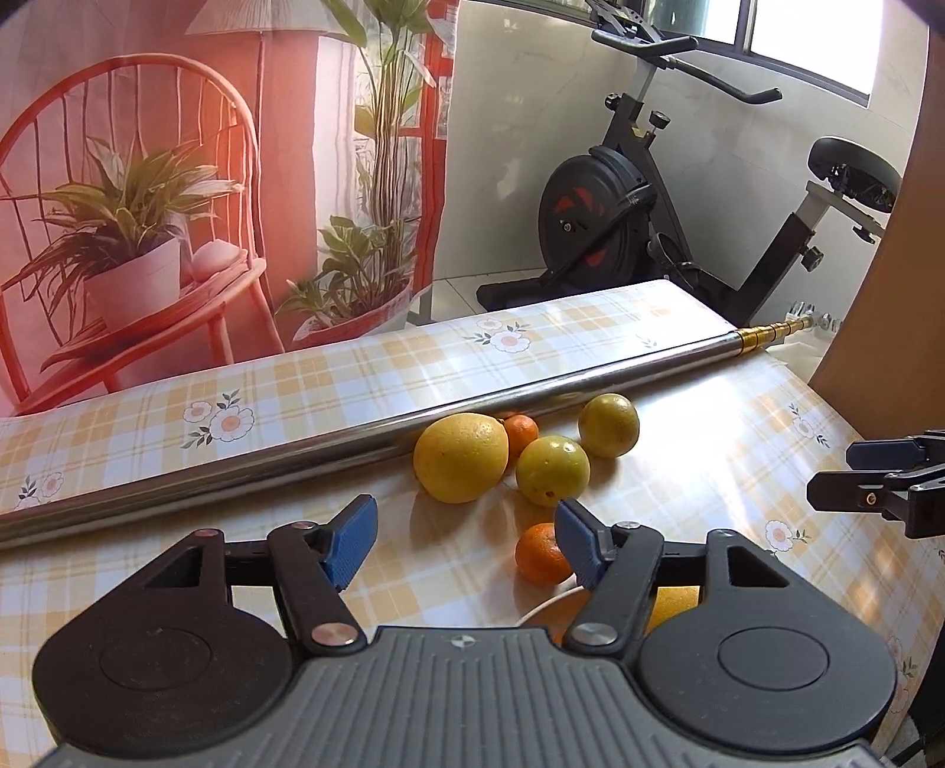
If the potted plant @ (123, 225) were moved to the other side of the lemon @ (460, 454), which way would it travel in the picture, left or right?
[A] right
[B] left
[A]
Is the potted plant's center x pixel coordinate less than the lemon's?
[A] yes
[B] no
[A]
